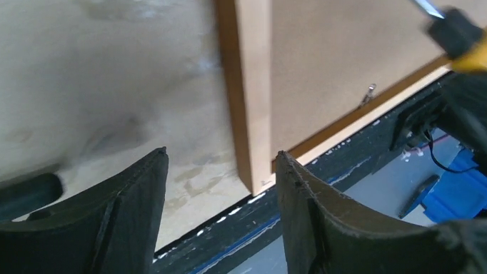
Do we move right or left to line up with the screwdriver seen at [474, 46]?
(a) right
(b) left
a
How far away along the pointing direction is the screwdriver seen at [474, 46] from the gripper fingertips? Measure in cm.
0.6 cm.
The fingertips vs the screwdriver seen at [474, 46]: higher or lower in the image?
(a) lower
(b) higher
a
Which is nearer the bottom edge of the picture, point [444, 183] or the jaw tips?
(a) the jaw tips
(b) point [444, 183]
b
